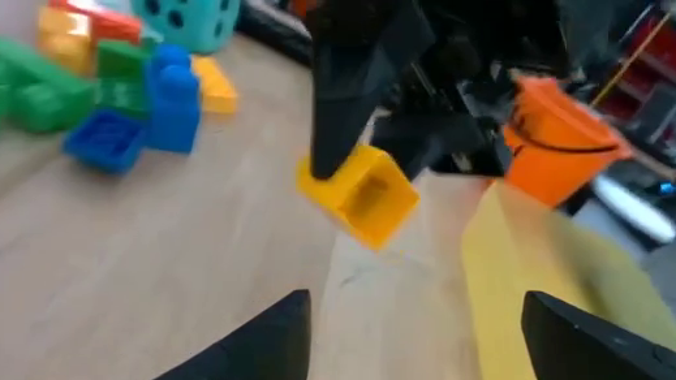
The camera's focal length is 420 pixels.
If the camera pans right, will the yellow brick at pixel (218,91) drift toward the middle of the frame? no
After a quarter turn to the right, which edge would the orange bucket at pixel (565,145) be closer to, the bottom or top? bottom
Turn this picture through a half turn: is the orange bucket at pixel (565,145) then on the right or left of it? left
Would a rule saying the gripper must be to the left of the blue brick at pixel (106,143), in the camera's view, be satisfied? no
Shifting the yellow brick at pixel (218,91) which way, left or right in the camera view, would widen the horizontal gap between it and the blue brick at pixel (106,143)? right
